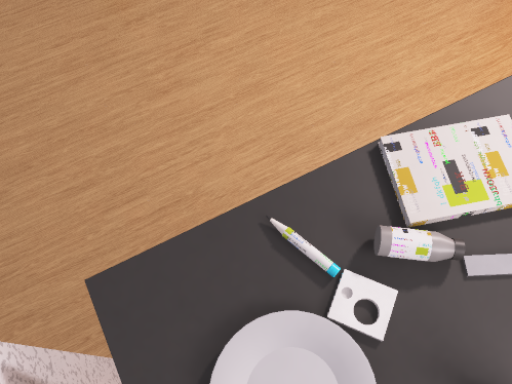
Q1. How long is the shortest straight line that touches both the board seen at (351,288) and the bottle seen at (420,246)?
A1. 35 millimeters

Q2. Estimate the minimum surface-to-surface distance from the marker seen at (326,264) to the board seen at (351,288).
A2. 5 millimeters

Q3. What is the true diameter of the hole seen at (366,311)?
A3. 36 millimeters

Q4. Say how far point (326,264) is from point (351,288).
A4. 46 millimeters

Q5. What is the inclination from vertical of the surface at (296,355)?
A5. 90°

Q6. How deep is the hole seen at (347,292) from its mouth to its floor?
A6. 6 millimeters

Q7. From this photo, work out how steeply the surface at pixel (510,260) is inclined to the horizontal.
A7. 0°

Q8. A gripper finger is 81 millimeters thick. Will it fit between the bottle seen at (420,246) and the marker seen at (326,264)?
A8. No

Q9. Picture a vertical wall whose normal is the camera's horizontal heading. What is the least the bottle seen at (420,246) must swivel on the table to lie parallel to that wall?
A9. 7°

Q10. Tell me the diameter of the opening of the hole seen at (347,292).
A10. 16 millimeters

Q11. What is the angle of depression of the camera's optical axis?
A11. 66°

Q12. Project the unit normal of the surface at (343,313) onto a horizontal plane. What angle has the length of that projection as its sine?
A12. 0°

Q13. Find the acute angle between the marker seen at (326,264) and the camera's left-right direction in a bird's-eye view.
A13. 41°

